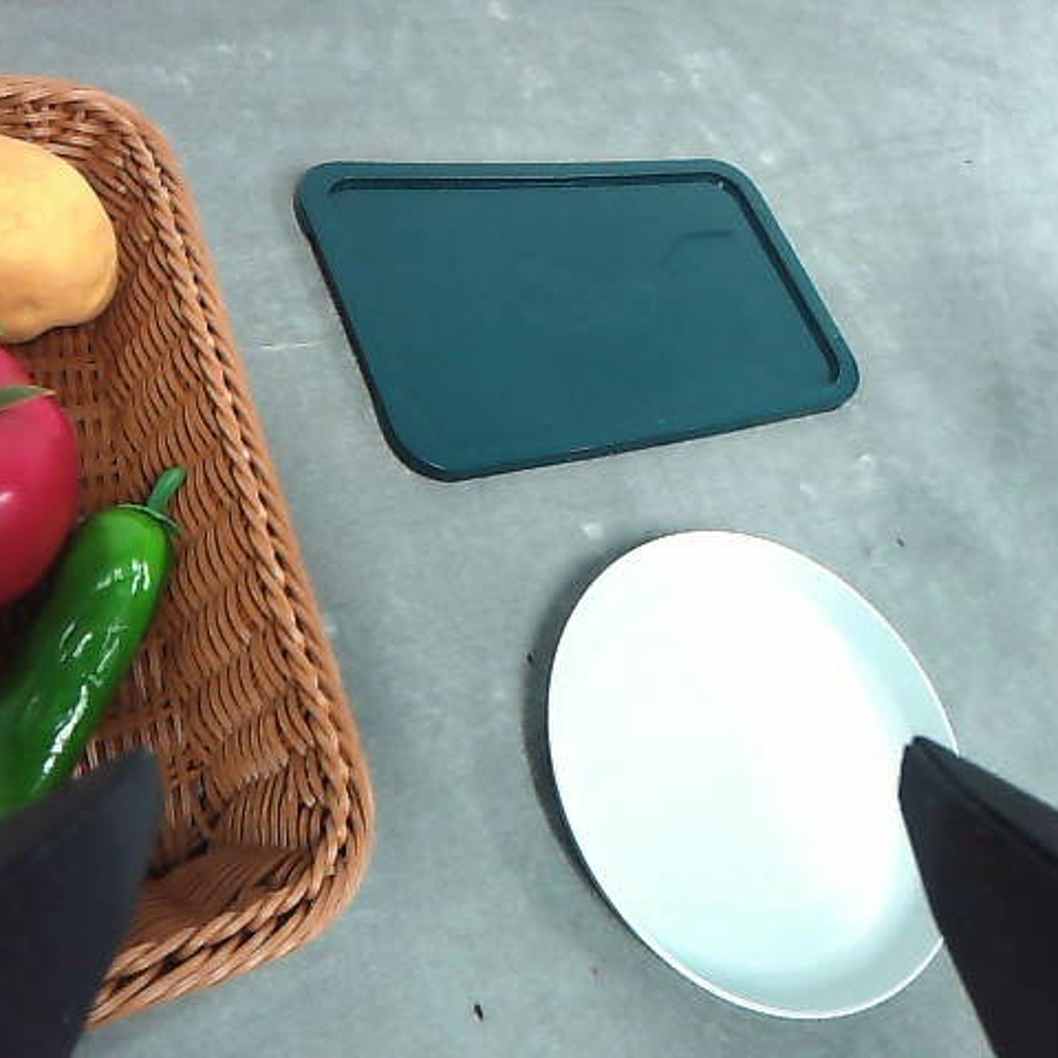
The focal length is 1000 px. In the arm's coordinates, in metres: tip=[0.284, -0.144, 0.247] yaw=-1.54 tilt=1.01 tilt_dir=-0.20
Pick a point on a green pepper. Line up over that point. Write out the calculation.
Green pepper: at (89, 629)
Going straight down, the gripper lands at: (280, 1041)
Gap right in the image ≈ -0.076 m
Gap up in the image ≈ 0.096 m
Image right, in the arm's axes = (cos(yaw), sin(yaw)) = (cos(-1.54), sin(-1.54)) = (0.031, -1.000)
Image up, in the arm's axes = (-sin(yaw), cos(yaw)) = (1.000, 0.031)
Move = gap right × image right + gap up × image up = -0.076 × (0.031, -1.000) + 0.096 × (1.000, 0.031) = (0.094, 0.079) m
Target = tip + move = (0.284, -0.144) + (0.094, 0.079) = (0.378, -0.065) m
Distance to move = √(0.094² + 0.079²) = 0.123 m
Already lined up (within 0.02 m)? 0.123 ≥ 0.02, so no
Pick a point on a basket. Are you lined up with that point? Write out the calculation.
Basket: at (236, 699)
Going straight down, the gripper lands at: (280, 1041)
Gap right in the image ≈ -0.031 m
Gap up in the image ≈ 0.084 m
Image right, in the arm's axes = (cos(yaw), sin(yaw)) = (cos(-1.54), sin(-1.54)) = (0.031, -1.000)
Image up, in the arm's axes = (-sin(yaw), cos(yaw)) = (1.000, 0.031)
Move = gap right × image right + gap up × image up = -0.031 × (0.031, -1.000) + 0.084 × (1.000, 0.031) = (0.083, 0.034) m
Target = tip + move = (0.284, -0.144) + (0.083, 0.034) = (0.367, -0.110) m
Distance to move = √(0.083² + 0.034²) = 0.090 m
Lined up (within 0.02 m)? 0.090 ≥ 0.02, so no
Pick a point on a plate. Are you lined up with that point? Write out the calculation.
Plate: at (735, 704)
Going straight down, the gripper lands at: (280, 1041)
Gap right in the image ≈ 0.163 m
Gap up in the image ≈ 0.129 m
Image right, in the arm's axes = (cos(yaw), sin(yaw)) = (cos(-1.54), sin(-1.54)) = (0.031, -1.000)
Image up, in the arm's axes = (-sin(yaw), cos(yaw)) = (1.000, 0.031)
Move = gap right × image right + gap up × image up = 0.163 × (0.031, -1.000) + 0.129 × (1.000, 0.031) = (0.134, -0.159) m
Target = tip + move = (0.284, -0.144) + (0.134, -0.159) = (0.418, -0.303) m
Distance to move = √(0.134² + (-0.159)²) = 0.208 m
Lined up (within 0.02 m)? 0.208 ≥ 0.02, so no
